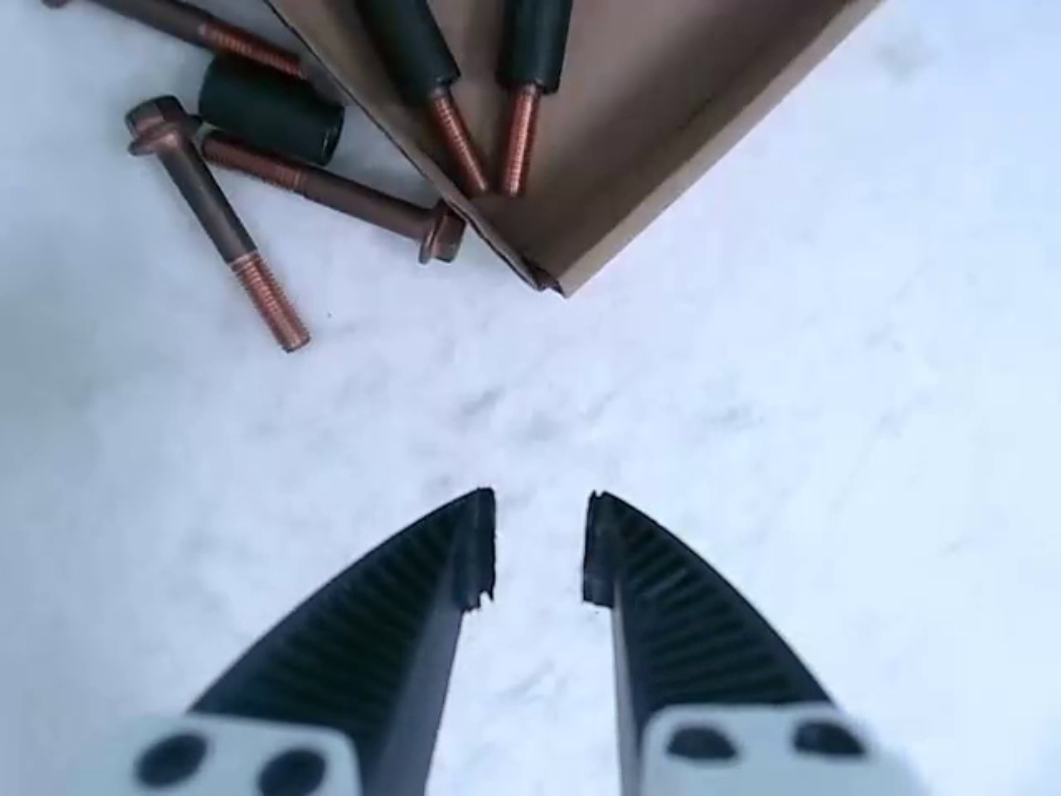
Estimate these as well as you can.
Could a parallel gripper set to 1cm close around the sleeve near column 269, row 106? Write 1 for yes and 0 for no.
0

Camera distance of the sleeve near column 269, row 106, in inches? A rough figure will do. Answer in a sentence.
From the lens, the sleeve near column 269, row 106 is about 8in away.

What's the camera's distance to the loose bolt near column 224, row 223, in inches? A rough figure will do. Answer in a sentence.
The distance between the lens and the loose bolt near column 224, row 223 is 8in.

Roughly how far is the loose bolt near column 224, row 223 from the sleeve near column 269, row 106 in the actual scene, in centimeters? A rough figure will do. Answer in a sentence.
The vector from the loose bolt near column 224, row 223 to the sleeve near column 269, row 106 has a length of 3cm.

